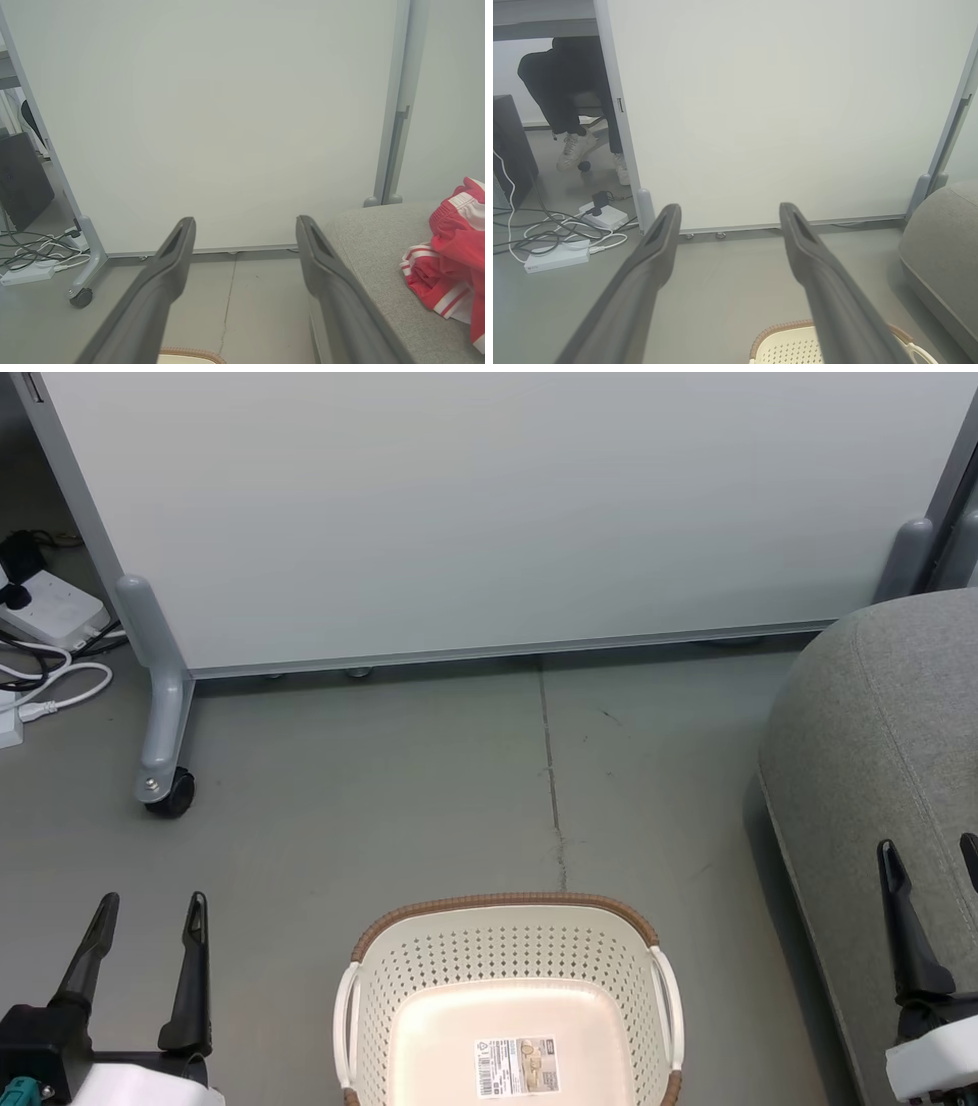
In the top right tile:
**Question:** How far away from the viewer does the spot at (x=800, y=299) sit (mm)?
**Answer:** Looks like 674 millimetres.

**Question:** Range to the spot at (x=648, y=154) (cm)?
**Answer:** The spot at (x=648, y=154) sits about 69.6 centimetres away.

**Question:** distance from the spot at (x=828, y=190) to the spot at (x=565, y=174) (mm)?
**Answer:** It's about 1463 millimetres.

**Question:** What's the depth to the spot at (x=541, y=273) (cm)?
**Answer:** About 76.7 centimetres from the camera.

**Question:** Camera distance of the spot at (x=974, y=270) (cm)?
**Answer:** The camera is 46.0 centimetres from the spot at (x=974, y=270).

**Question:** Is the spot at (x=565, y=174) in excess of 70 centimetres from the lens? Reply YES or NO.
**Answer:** YES

